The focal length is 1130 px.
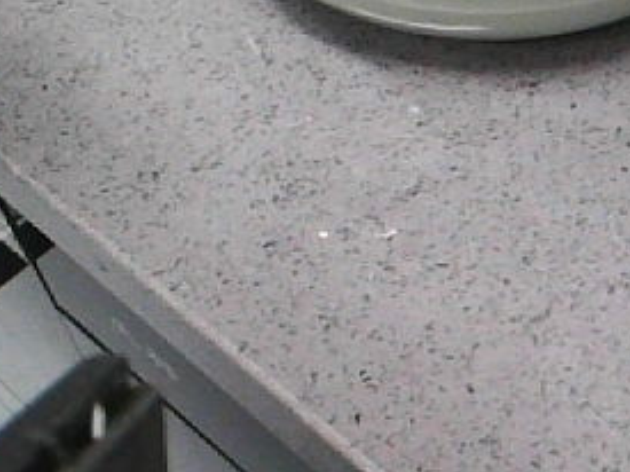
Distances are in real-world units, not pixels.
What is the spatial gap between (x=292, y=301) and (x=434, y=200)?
2.38 inches

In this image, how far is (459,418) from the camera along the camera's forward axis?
1.115ft

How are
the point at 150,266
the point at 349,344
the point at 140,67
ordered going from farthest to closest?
the point at 140,67 → the point at 150,266 → the point at 349,344

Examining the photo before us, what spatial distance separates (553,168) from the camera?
0.389 m

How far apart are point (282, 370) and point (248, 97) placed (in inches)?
4.56

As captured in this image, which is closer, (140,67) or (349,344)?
(349,344)

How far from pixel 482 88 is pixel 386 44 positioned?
0.044m

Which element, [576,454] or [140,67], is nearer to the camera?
[576,454]

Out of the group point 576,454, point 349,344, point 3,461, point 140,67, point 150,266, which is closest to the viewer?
point 3,461

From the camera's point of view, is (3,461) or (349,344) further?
(349,344)

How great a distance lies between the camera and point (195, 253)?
38.5 cm

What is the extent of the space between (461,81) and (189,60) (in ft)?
0.346

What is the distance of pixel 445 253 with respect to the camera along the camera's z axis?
1.227 ft

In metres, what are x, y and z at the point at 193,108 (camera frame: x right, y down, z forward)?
(-0.045, -0.047, 0.424)

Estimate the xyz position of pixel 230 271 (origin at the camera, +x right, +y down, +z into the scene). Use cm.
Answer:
(-2.7, 1.1, 38.0)

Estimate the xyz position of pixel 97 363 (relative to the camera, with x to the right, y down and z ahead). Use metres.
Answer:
(-0.021, 0.012, 0.115)

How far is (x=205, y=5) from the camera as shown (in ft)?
1.496

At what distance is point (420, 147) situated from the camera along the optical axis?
15.79 inches

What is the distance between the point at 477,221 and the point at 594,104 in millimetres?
69

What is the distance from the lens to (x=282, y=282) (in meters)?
0.374

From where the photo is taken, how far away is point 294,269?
14.85 inches

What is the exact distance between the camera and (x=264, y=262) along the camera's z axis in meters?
0.380

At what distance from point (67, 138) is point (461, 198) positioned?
5.70 inches
